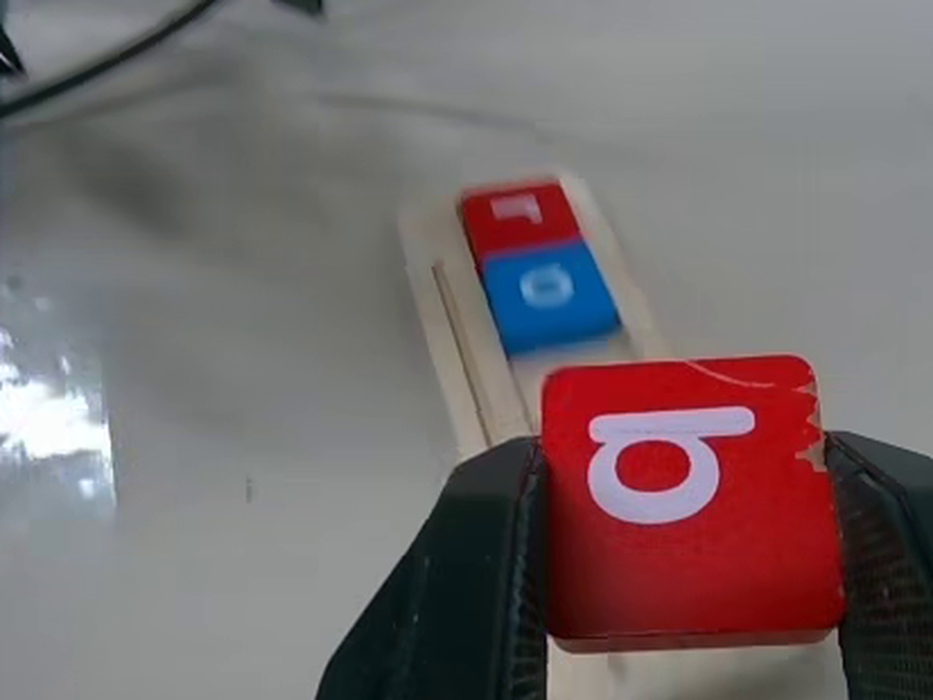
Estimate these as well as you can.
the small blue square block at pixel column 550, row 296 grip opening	3.3 cm.
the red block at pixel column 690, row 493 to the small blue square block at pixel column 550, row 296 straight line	16.0 cm.
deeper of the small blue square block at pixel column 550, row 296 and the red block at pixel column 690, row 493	The small blue square block.
